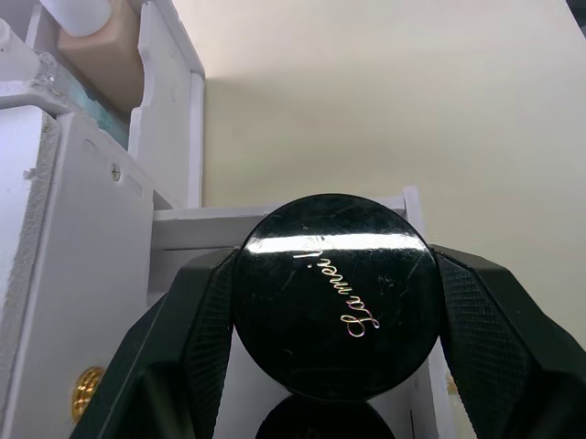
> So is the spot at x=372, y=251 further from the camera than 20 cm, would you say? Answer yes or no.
No
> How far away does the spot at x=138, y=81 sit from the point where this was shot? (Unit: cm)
Around 19.0 cm
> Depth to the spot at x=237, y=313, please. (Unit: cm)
Around 8.1 cm
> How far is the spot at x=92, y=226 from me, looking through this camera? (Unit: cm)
Around 9.3 cm
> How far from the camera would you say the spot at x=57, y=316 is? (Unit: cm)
Around 8.0 cm
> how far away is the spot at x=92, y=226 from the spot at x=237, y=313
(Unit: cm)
Around 4.5 cm
